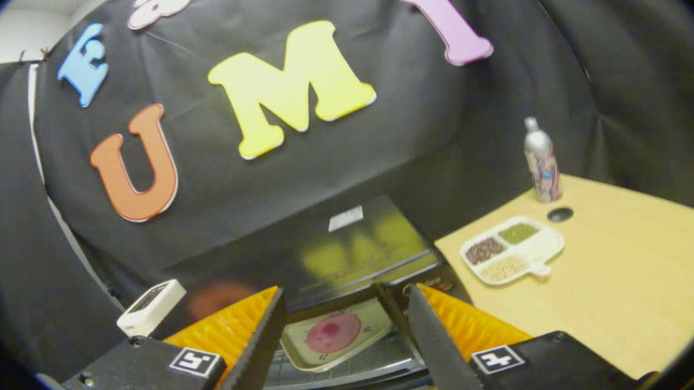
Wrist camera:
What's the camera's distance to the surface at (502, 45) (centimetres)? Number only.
57.1

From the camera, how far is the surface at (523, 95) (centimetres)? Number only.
60.5

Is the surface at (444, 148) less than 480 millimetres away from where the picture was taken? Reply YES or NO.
NO

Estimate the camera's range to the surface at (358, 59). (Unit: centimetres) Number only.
57.8

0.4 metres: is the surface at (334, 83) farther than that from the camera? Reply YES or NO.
YES

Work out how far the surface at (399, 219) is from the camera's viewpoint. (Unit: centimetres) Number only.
33.5

